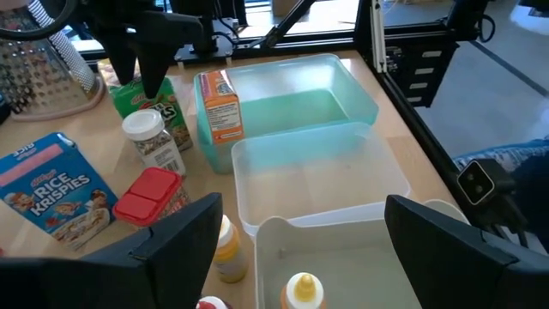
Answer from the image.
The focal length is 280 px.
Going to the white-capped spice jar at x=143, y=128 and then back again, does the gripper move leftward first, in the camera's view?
Yes
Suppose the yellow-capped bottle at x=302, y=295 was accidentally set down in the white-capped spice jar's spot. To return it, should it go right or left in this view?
Right
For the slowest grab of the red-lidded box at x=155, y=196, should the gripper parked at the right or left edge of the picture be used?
Right
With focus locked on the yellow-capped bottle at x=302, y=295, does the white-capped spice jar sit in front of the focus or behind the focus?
Behind the focus
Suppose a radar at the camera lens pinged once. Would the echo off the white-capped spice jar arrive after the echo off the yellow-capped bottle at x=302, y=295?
Yes
